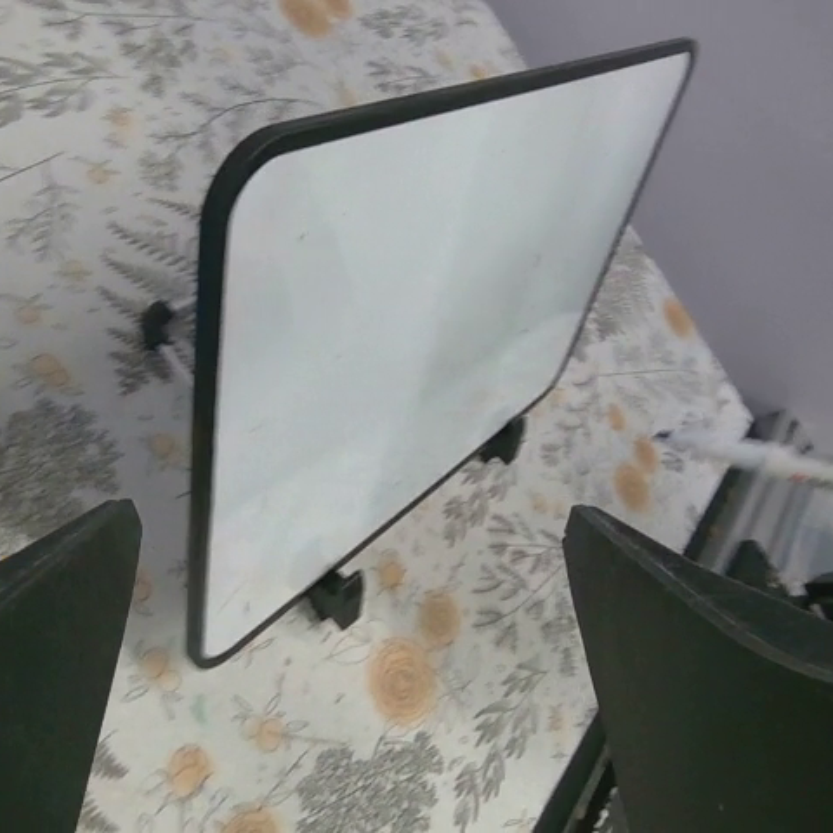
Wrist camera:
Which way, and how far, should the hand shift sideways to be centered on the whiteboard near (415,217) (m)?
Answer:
Right: 0.017 meters
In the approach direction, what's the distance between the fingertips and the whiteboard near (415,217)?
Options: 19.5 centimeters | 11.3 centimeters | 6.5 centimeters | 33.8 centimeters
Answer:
11.3 centimeters
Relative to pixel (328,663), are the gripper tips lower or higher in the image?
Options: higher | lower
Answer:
higher
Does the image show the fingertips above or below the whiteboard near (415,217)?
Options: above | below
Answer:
below
